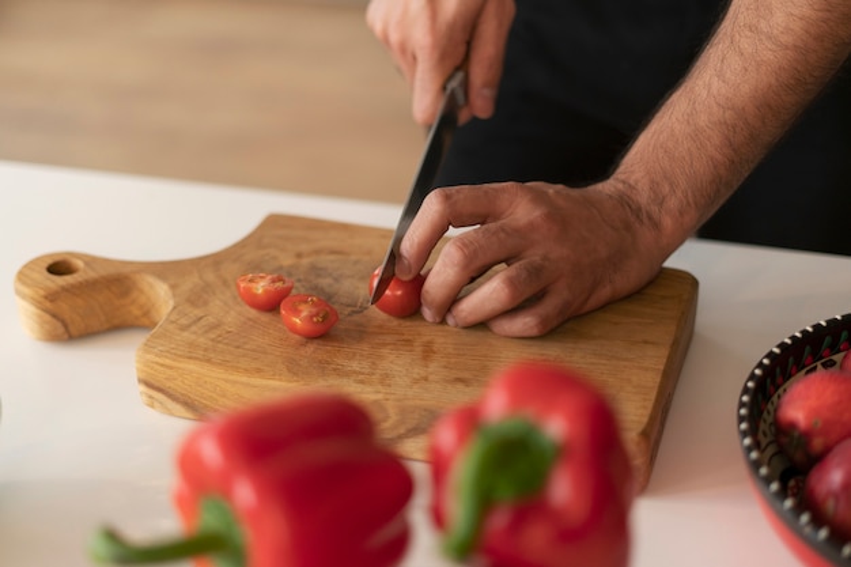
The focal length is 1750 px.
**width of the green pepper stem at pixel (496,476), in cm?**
2.5 cm

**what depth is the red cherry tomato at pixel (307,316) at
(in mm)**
914 mm

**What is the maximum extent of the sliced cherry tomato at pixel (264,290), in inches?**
1.2 in

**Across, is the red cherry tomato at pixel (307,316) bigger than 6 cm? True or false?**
false

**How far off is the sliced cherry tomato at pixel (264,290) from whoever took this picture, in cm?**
94.3 cm

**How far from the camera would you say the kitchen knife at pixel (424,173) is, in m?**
1.000 m

